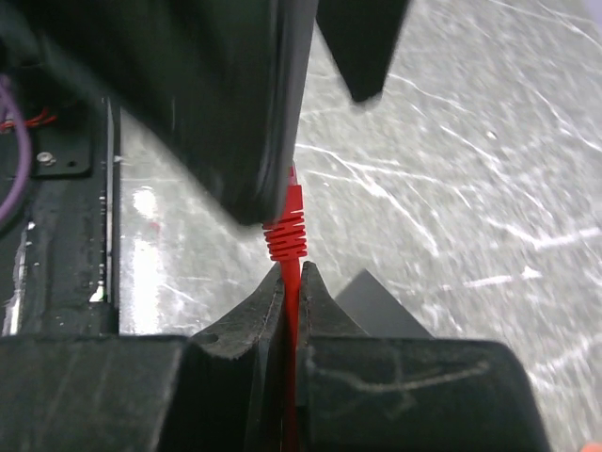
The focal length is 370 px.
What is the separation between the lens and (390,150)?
0.429 m

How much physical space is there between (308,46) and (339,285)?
1.028 feet

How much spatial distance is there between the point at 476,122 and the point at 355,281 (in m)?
0.282

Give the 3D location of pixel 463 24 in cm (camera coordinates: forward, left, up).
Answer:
(53.4, -22.6, 29.0)

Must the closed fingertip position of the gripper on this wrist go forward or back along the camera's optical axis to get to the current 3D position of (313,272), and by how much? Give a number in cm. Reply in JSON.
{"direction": "back", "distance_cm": 2.1}

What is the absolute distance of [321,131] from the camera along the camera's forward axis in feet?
1.379

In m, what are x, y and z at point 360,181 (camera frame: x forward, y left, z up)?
(0.407, -0.058, 0.047)

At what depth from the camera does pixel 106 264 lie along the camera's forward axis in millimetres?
328

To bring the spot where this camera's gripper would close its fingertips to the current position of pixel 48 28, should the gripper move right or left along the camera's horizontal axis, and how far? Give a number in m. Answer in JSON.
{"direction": "left", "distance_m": 0.037}

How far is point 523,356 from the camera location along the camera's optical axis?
369 mm

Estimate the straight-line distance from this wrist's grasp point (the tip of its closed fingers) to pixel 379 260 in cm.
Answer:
24.2

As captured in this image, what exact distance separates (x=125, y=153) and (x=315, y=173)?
19.5 centimetres

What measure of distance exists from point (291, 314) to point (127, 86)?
0.250ft

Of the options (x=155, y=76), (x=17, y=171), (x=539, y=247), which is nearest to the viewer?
(x=155, y=76)

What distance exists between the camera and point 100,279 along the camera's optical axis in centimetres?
32.2

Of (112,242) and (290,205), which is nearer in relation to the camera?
(290,205)

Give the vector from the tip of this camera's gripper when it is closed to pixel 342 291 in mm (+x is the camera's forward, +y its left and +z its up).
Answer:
(184, -37, -42)

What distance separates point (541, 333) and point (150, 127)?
0.433m

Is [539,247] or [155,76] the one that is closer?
[155,76]

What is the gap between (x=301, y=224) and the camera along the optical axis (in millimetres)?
120

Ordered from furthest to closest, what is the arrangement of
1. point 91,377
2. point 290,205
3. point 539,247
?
point 539,247, point 290,205, point 91,377

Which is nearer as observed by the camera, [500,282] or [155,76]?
[155,76]

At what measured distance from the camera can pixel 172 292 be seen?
33.0cm

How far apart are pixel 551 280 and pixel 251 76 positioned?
1.490 feet

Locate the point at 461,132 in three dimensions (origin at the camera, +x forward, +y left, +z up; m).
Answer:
(0.459, -0.191, 0.114)

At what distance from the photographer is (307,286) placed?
0.367 feet

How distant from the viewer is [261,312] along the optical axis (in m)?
0.092
